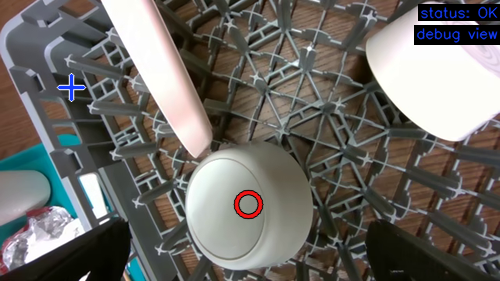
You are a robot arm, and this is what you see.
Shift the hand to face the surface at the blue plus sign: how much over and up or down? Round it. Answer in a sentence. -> Move 22cm left and 0cm up to align with the surface at the blue plus sign.
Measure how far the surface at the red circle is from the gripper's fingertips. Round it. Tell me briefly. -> Something like 10cm.
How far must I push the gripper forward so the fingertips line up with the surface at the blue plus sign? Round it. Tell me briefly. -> Roughly 23cm ahead of the tips.
